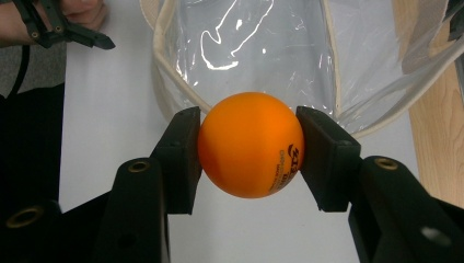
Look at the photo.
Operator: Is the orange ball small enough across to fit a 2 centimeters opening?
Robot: no
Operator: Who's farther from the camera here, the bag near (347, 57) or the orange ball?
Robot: bag
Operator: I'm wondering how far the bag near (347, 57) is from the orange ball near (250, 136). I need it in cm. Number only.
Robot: 33.0
